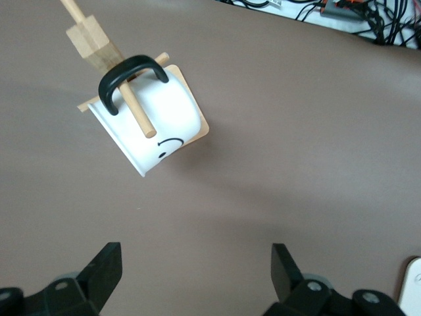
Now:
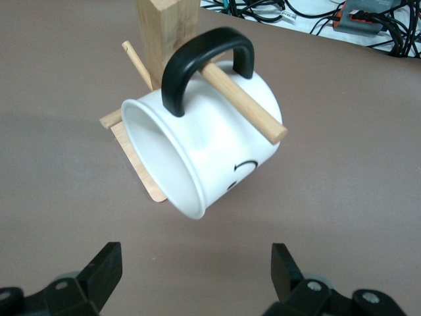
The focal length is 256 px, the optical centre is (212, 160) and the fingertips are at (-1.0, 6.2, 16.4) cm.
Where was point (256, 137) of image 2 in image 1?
[170, 123]
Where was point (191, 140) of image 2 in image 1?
[124, 130]
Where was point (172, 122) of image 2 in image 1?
[109, 119]
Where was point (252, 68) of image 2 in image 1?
[166, 76]
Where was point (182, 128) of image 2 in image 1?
[117, 122]
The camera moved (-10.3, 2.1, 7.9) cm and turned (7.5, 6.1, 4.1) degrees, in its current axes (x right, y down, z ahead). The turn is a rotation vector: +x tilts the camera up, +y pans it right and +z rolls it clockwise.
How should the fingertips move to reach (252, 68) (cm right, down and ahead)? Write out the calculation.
In image 1: (166, 76)
Lens distortion: small
With the camera's turn undone = (166, 76) rotated by (-7.5, -6.1, -4.1) degrees = (134, 115)
Disparity in x = 134 - 252 = -118 px
Pixels from centre = 134 - 212 = -78 px
Depth = (focal length * move right - pixels from centre * move ahead) / disparity = (256 * (-10.3) - (-78) * 7.9) / (-118) = (-2636.8 - (-616.2)) / (-118) = -2020.6 / (-118) = 17.1 cm
Right of the camera = (x - centre x) * depth / focal length = (252 - 212) * 17.1 / 256 = 2.7 cm
Down from the camera = (y - centre y) * depth / focal length = (68 - 160) * 17.1 / 256 = -6.1 cm
From the fingertips = (right, down, depth) - fingertips = (2.7, -6.1, 17.1) - (-1.0, 6.2, 16.4) = (3.7, -12.3, 0.7) cm
Is that point where the fingertips would close? no
